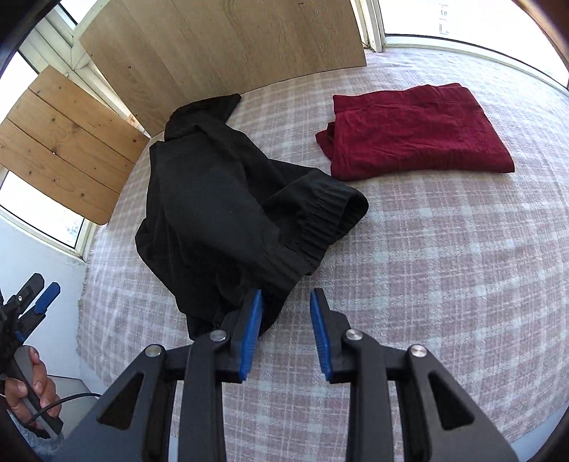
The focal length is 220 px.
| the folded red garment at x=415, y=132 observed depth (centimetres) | 18.2 |
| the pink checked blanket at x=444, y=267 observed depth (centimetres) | 15.0 |
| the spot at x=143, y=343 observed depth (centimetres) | 22.0 |
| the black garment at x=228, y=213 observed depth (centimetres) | 17.5 |
